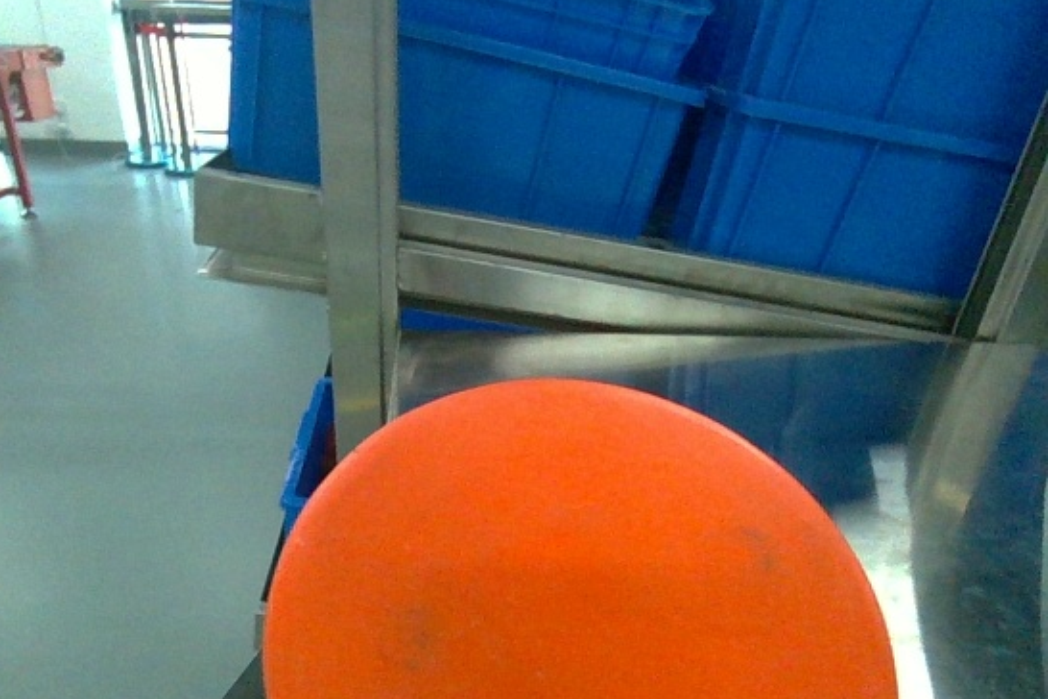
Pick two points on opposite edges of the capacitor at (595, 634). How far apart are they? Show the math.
True size: about 5.3 cm
Endpoints: (263, 634), (887, 634)
Apparent size = 887 - 263 = 624 px
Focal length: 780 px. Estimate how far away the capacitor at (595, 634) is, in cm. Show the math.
Distance = focal length * true size / apparent size = 780 * 5.3 / 624 = 6.6 cm
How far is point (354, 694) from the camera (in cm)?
6.2
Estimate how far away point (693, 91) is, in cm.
73.7
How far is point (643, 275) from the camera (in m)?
0.760
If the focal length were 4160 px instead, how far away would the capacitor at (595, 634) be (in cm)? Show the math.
Distance = focal length * true size / apparent size = 4160 * 5.3 / 624 = 35.3 cm
